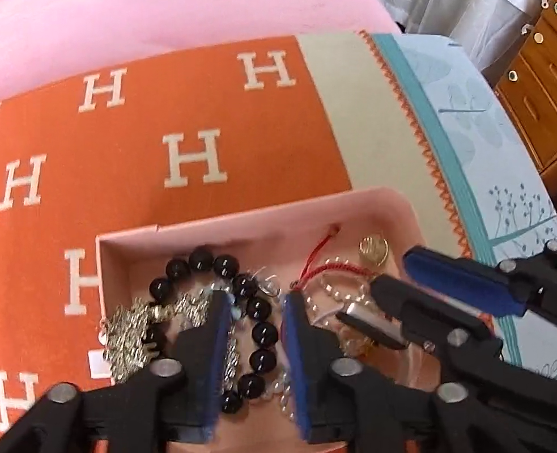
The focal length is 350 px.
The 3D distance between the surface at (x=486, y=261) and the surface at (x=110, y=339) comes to 10.1 inches.
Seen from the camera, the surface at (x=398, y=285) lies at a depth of 5.2 inches.
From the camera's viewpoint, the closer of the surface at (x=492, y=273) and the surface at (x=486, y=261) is the surface at (x=492, y=273).
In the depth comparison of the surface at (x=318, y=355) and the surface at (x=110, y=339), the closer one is the surface at (x=318, y=355).
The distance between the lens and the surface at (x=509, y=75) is 34.1 inches.
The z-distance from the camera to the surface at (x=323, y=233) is 8.8 inches.
